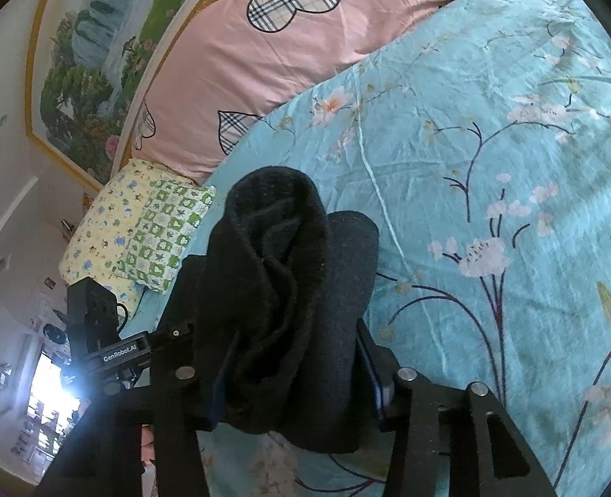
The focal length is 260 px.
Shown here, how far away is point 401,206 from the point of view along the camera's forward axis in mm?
158

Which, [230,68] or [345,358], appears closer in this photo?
[345,358]

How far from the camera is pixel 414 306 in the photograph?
4.32 inches

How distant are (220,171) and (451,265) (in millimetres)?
683

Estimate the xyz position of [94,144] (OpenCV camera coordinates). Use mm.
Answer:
(-1118, -576, 944)

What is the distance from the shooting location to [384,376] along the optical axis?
0.074m

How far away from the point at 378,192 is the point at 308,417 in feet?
0.535

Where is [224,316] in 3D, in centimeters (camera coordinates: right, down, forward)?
(-3.3, 2.8, 10.0)

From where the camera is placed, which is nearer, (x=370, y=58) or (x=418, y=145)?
(x=418, y=145)

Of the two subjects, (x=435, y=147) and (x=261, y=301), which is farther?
(x=435, y=147)

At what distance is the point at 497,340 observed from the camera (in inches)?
2.75

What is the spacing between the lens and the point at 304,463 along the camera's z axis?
0.101 m

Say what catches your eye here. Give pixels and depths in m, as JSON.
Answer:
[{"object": "bed", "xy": [485, 158], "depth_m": 0.116}, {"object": "pants", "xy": [293, 309], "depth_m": 0.098}]

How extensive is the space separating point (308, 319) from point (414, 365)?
0.163ft

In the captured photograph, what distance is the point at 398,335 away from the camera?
0.354 feet

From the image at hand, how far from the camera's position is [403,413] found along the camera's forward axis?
0.198 ft

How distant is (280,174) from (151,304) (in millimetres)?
665

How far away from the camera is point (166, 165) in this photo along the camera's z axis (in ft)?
2.374
